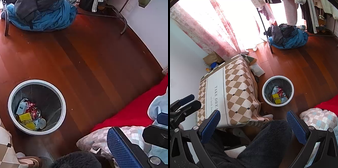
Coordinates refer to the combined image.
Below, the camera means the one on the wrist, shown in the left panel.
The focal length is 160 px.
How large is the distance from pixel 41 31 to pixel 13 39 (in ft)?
0.84

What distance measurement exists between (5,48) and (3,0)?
0.42 m

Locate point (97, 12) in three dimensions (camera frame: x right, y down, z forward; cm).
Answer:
(20.8, -87.7, 178.3)

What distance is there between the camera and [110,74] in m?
1.34

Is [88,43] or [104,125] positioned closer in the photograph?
[104,125]

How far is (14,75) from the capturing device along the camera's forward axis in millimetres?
921

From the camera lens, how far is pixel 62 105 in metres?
0.68

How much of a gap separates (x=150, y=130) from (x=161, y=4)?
182.0 centimetres

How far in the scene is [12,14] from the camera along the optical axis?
96.6cm

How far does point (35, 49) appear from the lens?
1.10m

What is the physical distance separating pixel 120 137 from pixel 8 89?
892mm

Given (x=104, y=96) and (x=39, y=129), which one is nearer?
(x=39, y=129)

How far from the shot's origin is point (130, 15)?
5.970ft

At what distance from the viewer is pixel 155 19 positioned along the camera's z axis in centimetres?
159.8

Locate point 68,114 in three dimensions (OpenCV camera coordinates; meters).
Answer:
(-0.095, 0.194, 0.970)

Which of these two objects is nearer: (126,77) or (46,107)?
(46,107)

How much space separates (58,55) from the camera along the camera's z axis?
1174mm
